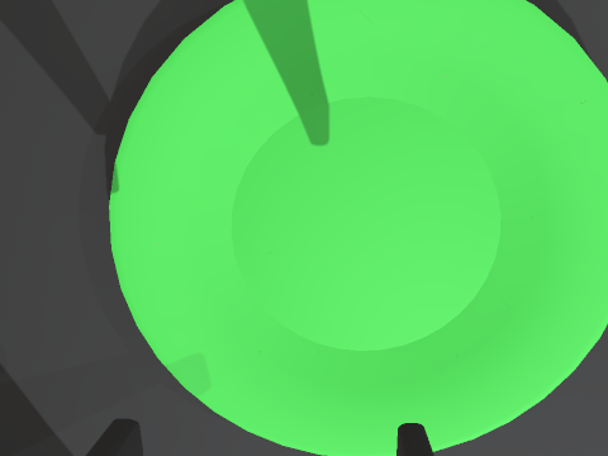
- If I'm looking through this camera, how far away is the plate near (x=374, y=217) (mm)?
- 189 millimetres
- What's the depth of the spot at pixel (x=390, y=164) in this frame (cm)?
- 18.2 centimetres
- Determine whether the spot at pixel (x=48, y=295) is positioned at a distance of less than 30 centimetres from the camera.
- yes
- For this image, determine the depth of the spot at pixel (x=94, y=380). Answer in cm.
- 22.9 centimetres
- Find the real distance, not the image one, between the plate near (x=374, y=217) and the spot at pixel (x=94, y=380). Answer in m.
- 0.157 metres
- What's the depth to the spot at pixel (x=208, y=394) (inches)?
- 7.8 inches
